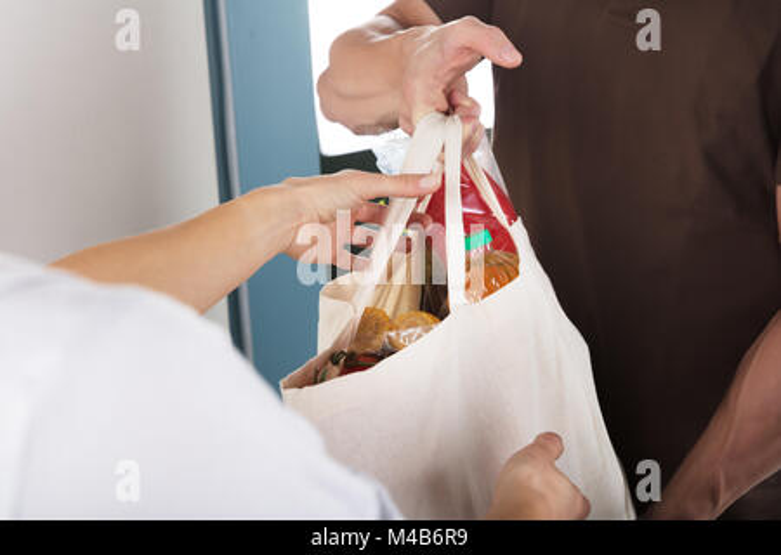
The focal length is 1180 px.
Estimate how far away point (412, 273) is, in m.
1.277
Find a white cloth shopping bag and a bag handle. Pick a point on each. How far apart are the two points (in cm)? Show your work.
White cloth shopping bag: at (462, 378), depth ~ 115.1 cm
Bag handle: at (453, 208), depth ~ 116.8 cm
Gap across the image ~ 16.8 cm
Depth gap = 116.8 - 115.1 = 1.7 cm
Total distance = sqrt(gap across the image**2 + depth gap**2) = sqrt(16.8**2 + 1.7**2) = 16.9 cm
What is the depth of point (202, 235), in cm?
115.2
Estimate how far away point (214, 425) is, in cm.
76.5
